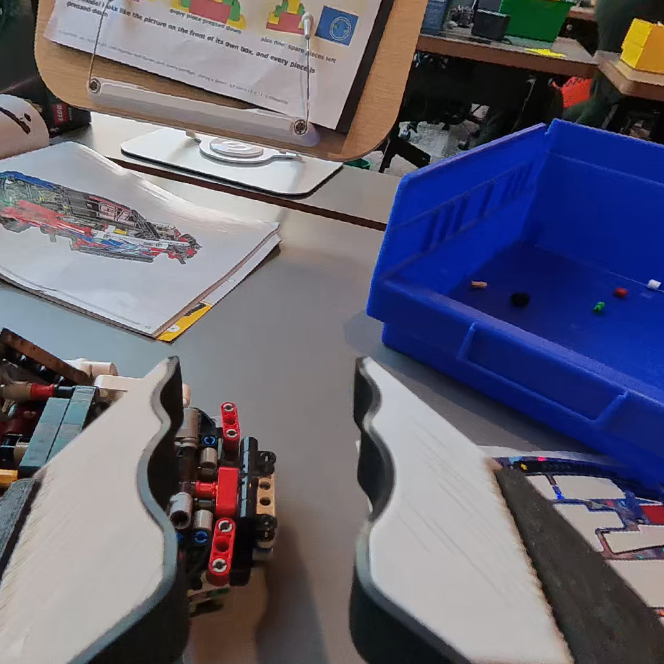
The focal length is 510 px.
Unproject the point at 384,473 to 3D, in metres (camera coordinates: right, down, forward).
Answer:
(0.009, 0.029, 0.096)

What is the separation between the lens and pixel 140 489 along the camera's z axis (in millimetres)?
81

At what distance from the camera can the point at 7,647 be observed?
0.05 m

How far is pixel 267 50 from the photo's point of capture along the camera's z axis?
18.94 inches

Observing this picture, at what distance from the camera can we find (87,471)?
8.5cm

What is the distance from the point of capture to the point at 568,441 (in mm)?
296

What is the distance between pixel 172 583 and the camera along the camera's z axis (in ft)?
0.21

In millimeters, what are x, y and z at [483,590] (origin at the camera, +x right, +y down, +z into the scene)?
(21, 38, 70)

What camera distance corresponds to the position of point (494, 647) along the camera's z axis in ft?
0.20

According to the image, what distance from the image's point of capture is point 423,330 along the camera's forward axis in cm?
30.3

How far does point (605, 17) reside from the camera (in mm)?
3099

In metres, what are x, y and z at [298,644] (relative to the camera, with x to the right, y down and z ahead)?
(-0.013, 0.115, 0.166)
